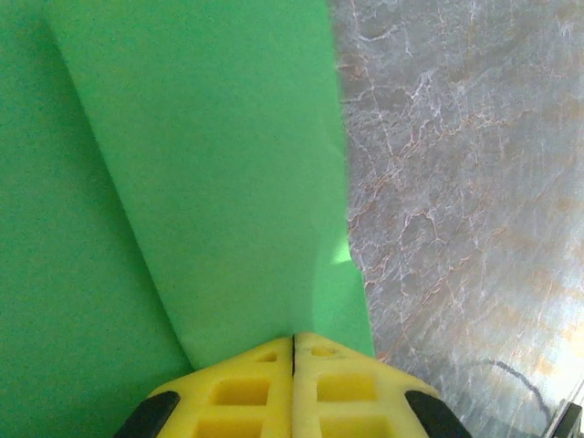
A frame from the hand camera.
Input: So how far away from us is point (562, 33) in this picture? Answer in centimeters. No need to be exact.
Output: 21 cm
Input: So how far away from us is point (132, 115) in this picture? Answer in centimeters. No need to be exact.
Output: 6 cm
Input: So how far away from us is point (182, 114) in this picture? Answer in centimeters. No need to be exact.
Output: 7 cm
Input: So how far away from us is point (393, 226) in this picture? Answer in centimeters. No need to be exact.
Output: 12 cm
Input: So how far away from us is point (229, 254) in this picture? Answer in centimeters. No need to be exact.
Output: 8 cm
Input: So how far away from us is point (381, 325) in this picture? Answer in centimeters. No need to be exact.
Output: 12 cm
